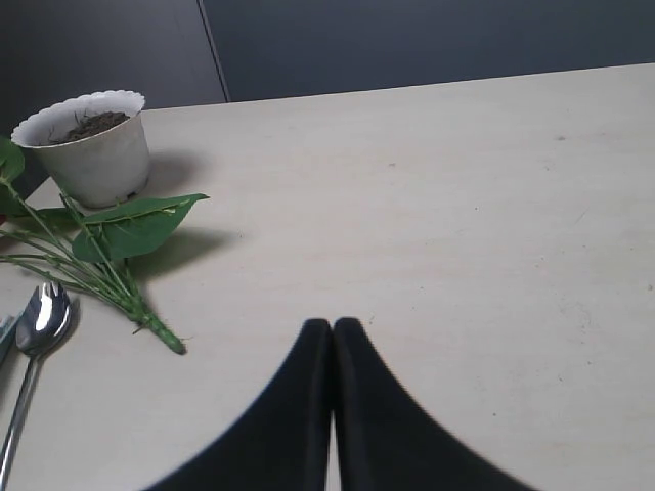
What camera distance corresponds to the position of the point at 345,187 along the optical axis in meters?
0.512

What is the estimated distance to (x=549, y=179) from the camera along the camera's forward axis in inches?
18.81

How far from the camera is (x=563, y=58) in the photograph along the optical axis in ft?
3.043

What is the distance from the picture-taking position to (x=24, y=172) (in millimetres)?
561

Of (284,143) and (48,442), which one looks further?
(284,143)

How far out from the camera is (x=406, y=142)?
1.869ft

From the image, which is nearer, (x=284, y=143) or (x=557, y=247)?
(x=557, y=247)

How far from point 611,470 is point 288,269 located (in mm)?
254

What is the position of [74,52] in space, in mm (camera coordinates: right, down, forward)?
(-486, -329, 984)

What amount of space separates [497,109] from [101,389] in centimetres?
50.5

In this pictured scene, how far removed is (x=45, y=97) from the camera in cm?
105.3

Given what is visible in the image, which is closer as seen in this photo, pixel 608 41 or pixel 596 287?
pixel 596 287

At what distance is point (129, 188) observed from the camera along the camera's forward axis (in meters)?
0.546

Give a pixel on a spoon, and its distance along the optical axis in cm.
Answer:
(36, 327), 38.7 cm

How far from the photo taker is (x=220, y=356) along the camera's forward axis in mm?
353

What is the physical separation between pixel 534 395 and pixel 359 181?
0.276m

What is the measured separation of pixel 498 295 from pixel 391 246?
9.7 cm

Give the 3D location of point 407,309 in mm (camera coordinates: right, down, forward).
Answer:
(59, 63, 365)

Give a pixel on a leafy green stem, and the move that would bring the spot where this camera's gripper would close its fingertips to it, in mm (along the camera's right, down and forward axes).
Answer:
(123, 240), offset (-173, -17, 309)
